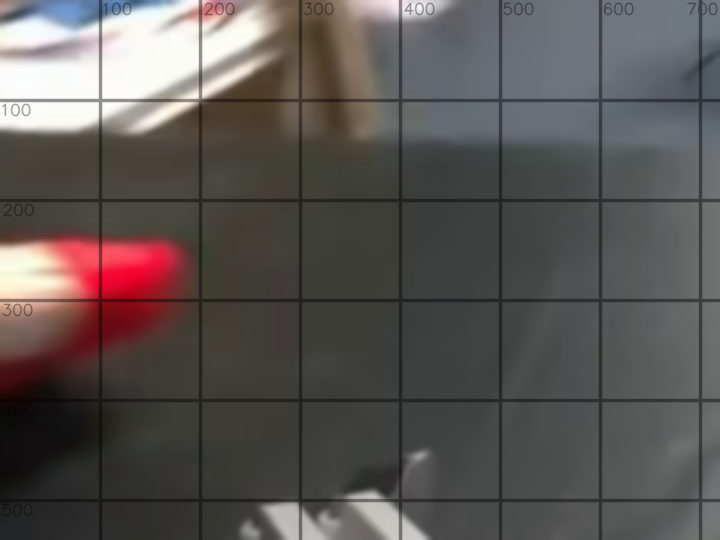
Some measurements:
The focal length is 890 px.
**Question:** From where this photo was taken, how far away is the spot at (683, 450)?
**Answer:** 0.38 m.

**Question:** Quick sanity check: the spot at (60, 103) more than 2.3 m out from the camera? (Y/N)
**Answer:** N.

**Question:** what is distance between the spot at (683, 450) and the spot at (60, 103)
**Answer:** 0.87 m.

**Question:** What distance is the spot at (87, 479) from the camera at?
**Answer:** 0.41 m.

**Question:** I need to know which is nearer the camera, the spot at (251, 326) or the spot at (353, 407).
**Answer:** The spot at (353, 407).

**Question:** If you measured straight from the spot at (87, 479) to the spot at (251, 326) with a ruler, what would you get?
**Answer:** 0.13 m.

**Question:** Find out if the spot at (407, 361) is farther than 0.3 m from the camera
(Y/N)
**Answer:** Y.

